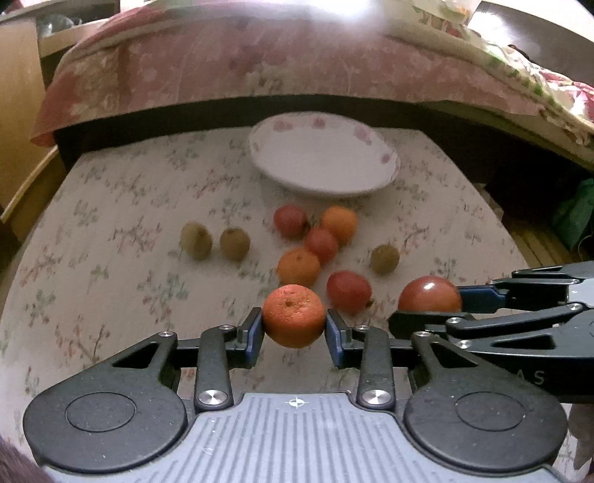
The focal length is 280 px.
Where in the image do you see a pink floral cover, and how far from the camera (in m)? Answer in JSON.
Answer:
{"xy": [230, 70], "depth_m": 0.310}

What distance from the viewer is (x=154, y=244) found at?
0.757 ft

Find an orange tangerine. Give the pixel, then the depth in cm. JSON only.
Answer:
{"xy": [293, 315], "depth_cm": 13.6}

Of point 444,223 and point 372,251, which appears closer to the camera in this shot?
point 372,251

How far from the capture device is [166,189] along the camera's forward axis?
280mm

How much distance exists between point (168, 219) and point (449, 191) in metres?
0.342

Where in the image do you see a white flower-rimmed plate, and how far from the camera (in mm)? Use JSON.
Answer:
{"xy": [387, 174], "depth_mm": 291}

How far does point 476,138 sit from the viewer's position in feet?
1.496

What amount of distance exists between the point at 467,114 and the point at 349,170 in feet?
1.086

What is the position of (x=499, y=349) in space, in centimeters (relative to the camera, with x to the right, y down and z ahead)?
(7.7, 3.7, 7.9)

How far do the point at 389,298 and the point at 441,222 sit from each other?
13.0 cm

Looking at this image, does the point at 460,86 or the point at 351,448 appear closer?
the point at 351,448

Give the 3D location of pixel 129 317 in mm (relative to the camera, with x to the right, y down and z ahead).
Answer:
(-129, 52, 183)

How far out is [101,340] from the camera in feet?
0.542

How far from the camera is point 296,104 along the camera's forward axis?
14.22 inches

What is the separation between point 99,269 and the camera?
0.204 m

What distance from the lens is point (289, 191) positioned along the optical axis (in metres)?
0.294

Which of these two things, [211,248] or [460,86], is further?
[460,86]

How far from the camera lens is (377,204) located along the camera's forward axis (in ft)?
0.963

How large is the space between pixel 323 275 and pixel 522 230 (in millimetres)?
947
